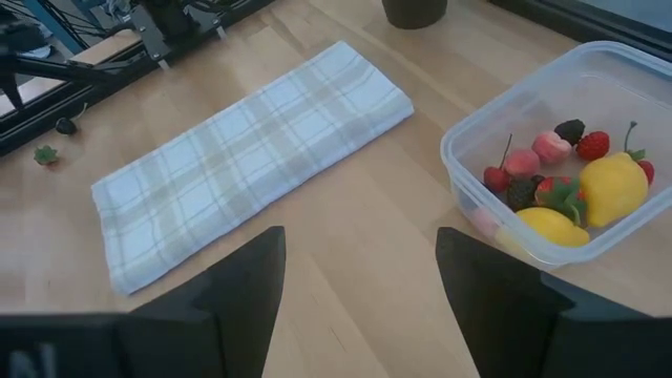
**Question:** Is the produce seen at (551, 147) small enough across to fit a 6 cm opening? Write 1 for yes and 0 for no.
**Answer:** 1

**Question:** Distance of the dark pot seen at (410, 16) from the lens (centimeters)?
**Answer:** Roughly 45 cm.

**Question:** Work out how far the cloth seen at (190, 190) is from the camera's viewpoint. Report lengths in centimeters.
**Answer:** It's roughly 37 cm from the lens.

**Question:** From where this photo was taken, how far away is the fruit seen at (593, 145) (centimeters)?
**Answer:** Around 29 cm.

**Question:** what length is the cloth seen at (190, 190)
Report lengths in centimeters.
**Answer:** I'd say 36 cm.

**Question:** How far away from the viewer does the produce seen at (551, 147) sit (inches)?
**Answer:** 12 in.

